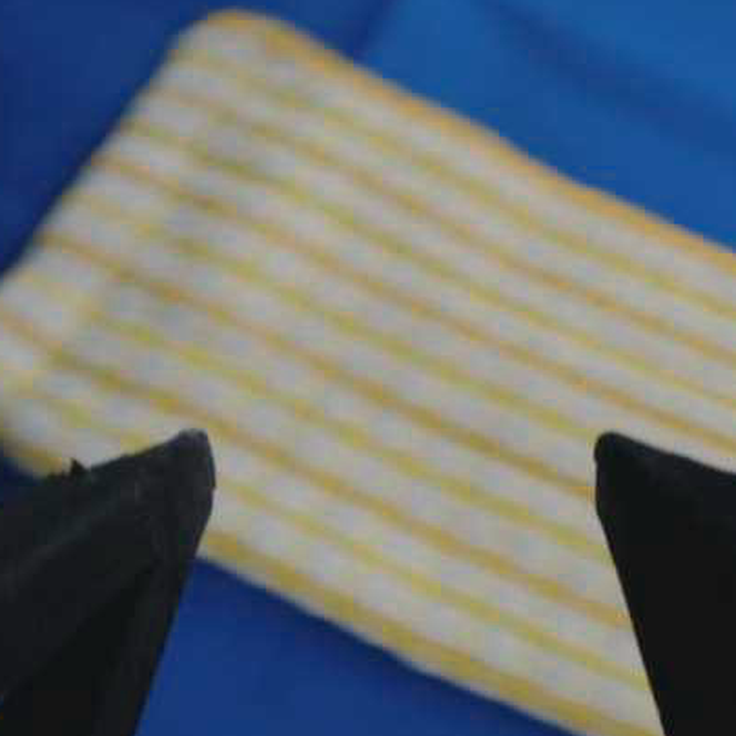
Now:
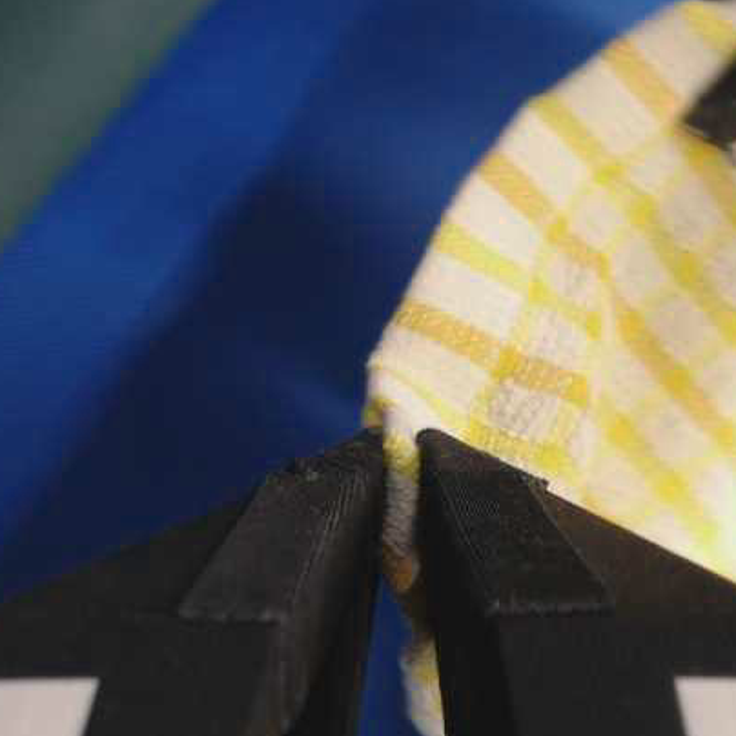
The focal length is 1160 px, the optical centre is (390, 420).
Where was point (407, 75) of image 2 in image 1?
out of view
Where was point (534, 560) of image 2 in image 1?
on the gripper
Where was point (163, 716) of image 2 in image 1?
on the gripper
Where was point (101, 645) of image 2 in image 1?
on the gripper
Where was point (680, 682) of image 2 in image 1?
on the gripper
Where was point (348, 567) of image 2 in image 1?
on the gripper
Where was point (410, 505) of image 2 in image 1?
moved
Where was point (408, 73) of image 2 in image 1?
out of view
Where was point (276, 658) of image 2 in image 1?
on the gripper
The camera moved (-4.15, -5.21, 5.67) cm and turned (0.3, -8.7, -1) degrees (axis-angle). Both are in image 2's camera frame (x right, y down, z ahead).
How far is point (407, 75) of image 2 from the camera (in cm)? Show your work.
Same point in image 1: out of view, so can't triangulate
Estimated depth ~ 26.8 cm
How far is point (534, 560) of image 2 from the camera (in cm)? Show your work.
Same point in image 1: it moves with the camera, so can't triangulate
Estimated depth ~ 10.7 cm
